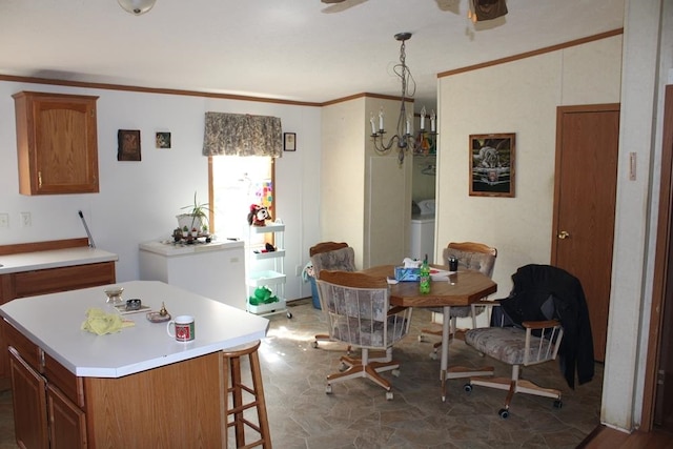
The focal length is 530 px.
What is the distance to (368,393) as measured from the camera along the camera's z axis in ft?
12.1

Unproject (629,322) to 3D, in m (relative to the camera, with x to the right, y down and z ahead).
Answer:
(1.57, 0.52, 2.81)

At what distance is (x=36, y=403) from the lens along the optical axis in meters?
2.45

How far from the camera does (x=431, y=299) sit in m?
3.44

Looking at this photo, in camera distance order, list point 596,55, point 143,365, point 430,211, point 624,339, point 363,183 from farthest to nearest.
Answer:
point 430,211
point 363,183
point 596,55
point 624,339
point 143,365

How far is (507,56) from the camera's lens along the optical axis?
4.25 metres

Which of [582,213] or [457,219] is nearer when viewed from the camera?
[582,213]

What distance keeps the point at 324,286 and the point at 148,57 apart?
6.92 ft

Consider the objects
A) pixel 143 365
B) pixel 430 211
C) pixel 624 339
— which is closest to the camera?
pixel 143 365

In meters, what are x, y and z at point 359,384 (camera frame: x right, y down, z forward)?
(0.17, 1.17, 3.84)

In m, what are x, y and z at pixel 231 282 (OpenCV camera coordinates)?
(-1.02, 0.56, 5.12)

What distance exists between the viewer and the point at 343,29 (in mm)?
3250

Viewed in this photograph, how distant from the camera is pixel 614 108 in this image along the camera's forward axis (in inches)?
148

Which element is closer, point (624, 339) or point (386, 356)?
point (624, 339)

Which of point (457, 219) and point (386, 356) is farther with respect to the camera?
point (457, 219)

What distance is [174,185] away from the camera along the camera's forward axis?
5.32 m

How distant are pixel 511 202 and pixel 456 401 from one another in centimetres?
178

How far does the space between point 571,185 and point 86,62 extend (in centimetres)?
382

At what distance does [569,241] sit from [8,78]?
470cm

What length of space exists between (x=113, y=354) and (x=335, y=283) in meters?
1.67

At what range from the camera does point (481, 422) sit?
3.26 metres

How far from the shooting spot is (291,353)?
4.46 m

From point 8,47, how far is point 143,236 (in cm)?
212
